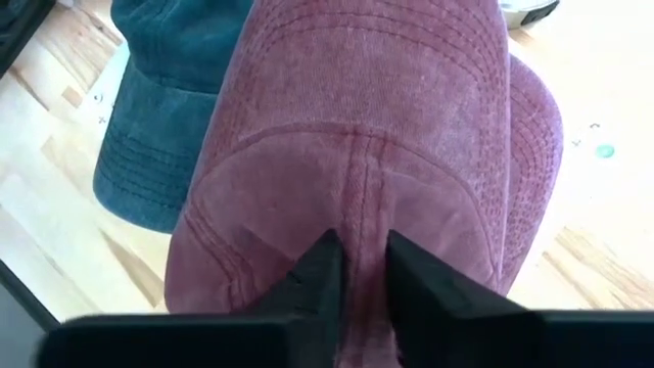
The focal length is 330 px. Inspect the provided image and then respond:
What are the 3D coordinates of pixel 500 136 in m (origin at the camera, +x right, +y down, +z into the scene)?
(0.064, -0.018, 0.125)

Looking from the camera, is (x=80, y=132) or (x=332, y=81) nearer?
(x=332, y=81)

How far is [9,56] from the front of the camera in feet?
1.354

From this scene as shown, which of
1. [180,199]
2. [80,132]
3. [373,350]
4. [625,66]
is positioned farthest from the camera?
[80,132]

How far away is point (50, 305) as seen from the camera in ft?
1.324

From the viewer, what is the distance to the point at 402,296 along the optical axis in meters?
0.078

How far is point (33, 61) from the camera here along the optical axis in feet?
1.360

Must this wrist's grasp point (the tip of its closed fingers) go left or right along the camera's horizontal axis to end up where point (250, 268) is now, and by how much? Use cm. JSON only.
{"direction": "left", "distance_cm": 3.7}

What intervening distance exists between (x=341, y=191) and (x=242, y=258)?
0.041 m

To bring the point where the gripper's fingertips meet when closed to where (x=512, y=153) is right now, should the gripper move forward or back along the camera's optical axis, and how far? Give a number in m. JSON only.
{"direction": "forward", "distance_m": 0.038}

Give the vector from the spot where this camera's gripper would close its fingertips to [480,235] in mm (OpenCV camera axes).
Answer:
(41, -1, 4)

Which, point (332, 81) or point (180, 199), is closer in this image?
point (332, 81)

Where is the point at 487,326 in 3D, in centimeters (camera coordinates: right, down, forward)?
(2.1, 1.9, 4.4)

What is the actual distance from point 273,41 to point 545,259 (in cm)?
33.7

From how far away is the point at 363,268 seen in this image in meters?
0.091

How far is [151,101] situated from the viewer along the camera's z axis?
0.582ft

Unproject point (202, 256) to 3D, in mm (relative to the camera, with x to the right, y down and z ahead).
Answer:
(-45, 25, 115)

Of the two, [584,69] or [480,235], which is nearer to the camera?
[480,235]

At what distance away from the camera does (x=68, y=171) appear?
1.326 feet

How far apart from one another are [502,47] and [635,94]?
0.974ft

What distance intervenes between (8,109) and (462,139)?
55.7cm

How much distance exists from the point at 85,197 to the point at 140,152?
0.993 feet

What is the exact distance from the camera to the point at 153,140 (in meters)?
0.173

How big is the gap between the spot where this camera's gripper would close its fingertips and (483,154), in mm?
54

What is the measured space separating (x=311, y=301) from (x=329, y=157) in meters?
0.048

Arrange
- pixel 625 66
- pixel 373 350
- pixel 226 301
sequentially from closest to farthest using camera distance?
pixel 373 350 < pixel 226 301 < pixel 625 66

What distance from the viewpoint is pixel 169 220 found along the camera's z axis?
170 mm
